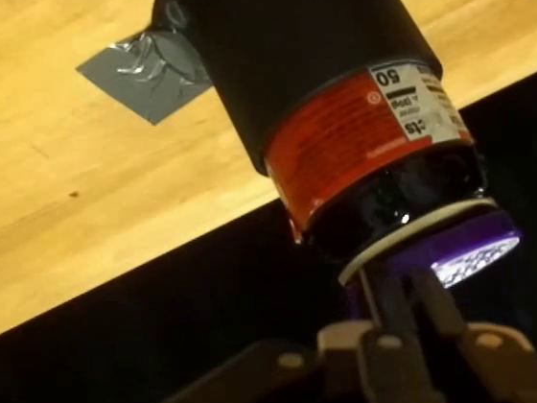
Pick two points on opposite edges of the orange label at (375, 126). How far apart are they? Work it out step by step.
Physical size: about 6.8 cm
Endpoints: (274, 181), (442, 91)
Apparent size = sqrt((442 - 274)^2 + (181 - 91)^2) = 191 px
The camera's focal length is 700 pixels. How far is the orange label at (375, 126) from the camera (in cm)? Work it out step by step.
Distance from the camera = focal length * physical size / apparent size = 700 * 6.8 / 191 = 24.9 cm
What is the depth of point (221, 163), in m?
0.428
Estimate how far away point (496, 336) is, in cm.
12.9
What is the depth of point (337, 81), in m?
0.239
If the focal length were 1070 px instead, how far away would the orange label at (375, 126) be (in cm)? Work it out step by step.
Distance from the camera = focal length * physical size / apparent size = 1070 * 6.8 / 191 = 38.1 cm
